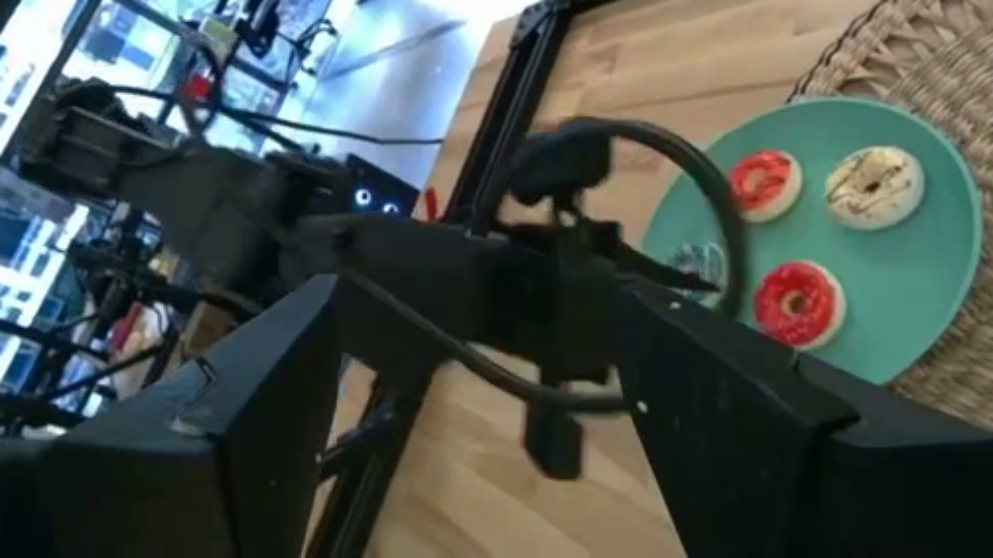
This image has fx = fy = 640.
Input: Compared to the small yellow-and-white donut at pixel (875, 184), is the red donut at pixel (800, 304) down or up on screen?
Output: down
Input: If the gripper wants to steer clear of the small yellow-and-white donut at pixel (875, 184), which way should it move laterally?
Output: left
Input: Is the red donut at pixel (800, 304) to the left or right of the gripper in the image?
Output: right
